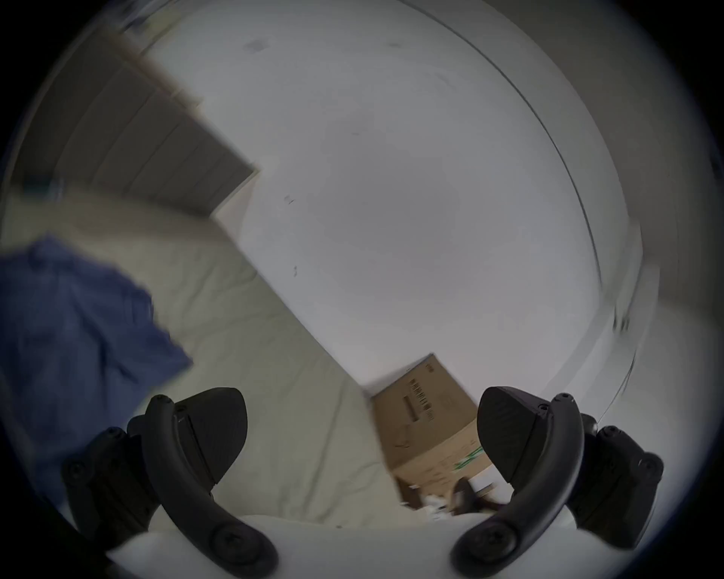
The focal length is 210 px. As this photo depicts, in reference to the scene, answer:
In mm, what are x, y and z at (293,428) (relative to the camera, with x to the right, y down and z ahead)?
(-204, 410, 533)

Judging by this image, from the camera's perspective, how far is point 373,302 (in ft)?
3.963

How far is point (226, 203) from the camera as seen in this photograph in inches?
39.22

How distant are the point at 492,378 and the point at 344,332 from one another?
4.124 ft

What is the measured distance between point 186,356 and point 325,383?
73.7 centimetres

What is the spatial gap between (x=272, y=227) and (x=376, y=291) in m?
0.674

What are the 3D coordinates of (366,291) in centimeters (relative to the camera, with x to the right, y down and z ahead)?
(2.2, 0.4, 119.2)

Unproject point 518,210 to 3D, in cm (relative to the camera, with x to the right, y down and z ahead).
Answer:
(117.4, -60.4, 126.2)

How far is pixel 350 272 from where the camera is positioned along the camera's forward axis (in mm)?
1164

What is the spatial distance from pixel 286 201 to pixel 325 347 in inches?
33.58

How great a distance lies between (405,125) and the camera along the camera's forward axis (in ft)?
3.526

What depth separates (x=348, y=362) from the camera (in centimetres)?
124.3

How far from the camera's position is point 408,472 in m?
0.719

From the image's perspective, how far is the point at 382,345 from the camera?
1.255 meters

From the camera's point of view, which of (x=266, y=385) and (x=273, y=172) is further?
(x=273, y=172)

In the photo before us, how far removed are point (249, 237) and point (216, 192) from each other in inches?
12.26

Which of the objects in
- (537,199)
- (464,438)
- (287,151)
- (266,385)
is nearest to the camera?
(266,385)

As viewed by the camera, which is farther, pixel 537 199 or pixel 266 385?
pixel 537 199

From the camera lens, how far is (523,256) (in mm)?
1315

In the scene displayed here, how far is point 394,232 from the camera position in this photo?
1.165 m

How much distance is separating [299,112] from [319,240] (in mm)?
839

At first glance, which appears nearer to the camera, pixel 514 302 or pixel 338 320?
pixel 338 320

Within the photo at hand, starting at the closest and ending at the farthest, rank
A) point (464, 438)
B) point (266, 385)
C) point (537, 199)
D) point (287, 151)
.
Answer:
point (266, 385)
point (464, 438)
point (287, 151)
point (537, 199)
